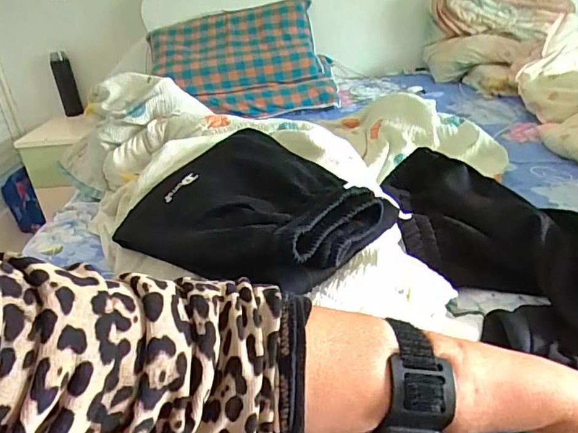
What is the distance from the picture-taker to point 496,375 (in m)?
0.272

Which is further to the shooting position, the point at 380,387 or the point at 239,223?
the point at 239,223

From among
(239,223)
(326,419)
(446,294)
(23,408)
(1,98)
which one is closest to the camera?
(23,408)

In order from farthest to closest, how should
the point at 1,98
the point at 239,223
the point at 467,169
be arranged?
the point at 1,98 > the point at 467,169 > the point at 239,223

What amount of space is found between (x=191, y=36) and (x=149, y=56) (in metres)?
0.213

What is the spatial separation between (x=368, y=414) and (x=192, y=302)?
0.116 meters

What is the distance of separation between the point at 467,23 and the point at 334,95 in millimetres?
599

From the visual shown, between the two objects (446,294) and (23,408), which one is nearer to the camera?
(23,408)

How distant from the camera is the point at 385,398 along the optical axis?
0.256m

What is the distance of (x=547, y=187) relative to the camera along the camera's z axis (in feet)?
3.238

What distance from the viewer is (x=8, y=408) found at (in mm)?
165

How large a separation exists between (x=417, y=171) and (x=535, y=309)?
0.367m

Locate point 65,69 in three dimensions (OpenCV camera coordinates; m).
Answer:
(-1.040, -0.686, 2.073)

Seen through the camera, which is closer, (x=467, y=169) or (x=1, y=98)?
(x=467, y=169)

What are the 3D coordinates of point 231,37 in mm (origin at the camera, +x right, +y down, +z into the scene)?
(-242, -745, 1898)

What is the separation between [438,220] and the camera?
732mm

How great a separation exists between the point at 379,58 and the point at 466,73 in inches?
30.01

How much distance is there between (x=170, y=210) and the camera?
1.965 ft

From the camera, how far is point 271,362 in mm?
239

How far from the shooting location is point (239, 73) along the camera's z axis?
1615mm

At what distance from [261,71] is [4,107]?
1.253 metres

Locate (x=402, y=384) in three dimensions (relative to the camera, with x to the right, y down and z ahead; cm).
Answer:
(6.1, 9.1, 25.5)

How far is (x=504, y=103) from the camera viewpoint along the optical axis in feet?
5.034
